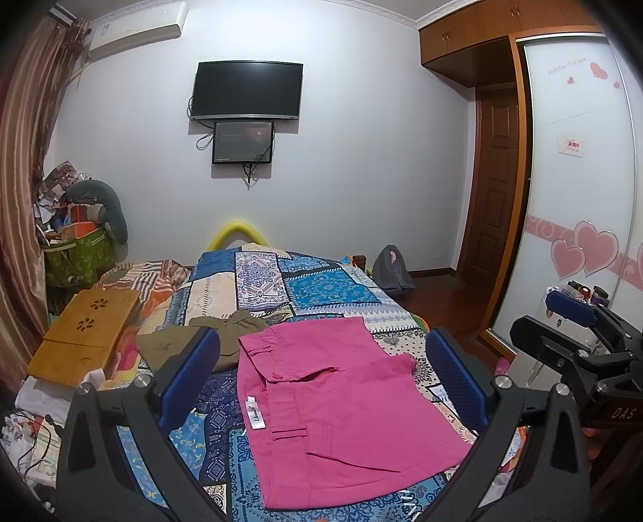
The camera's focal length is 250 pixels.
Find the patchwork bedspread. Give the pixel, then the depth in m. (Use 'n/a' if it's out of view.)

<321, 288>, 0.81 m

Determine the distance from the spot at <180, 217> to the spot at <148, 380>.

Approximately 1.77 m

